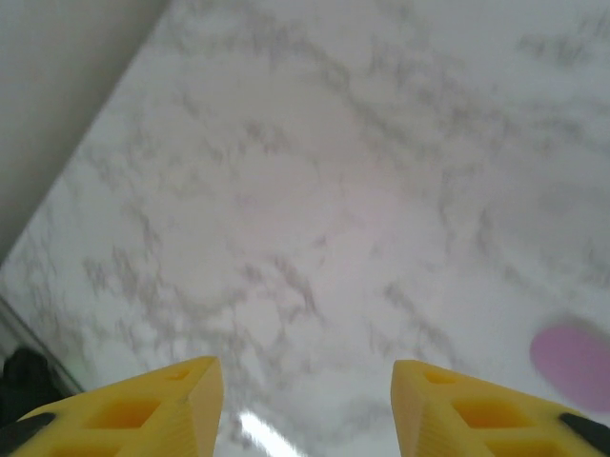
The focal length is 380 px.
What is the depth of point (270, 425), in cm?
33.7
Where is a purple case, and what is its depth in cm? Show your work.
Position in the image: (570, 367)
Endpoints: (569, 317), (569, 400)
Apparent size = 400 - 317 = 83 px
Real size ≈ 5.8 cm
Distance = focal length * real size / apparent size = 380 * 5.8 / 83 = 26.6 cm
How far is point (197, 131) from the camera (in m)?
0.501
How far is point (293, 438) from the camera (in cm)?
32.6
